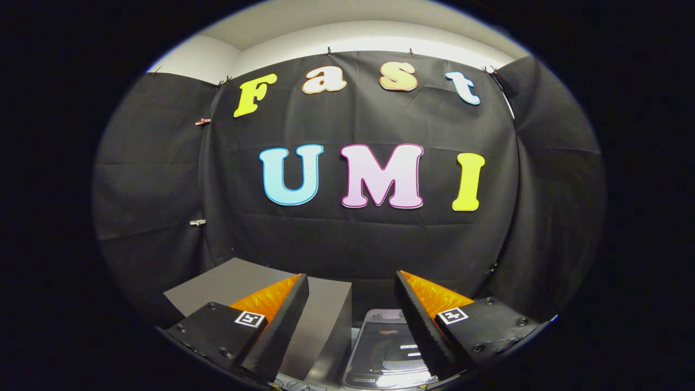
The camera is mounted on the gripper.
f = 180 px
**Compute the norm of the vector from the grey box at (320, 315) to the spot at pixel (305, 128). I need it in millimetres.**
Approx. 809 millimetres.

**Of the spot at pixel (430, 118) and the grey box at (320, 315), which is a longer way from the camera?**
The spot at pixel (430, 118).

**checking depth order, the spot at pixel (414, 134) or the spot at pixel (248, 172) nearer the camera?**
The spot at pixel (414, 134).

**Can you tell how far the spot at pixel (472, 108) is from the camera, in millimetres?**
Approx. 638 millimetres.

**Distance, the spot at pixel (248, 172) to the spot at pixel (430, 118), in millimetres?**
Approx. 965 millimetres.

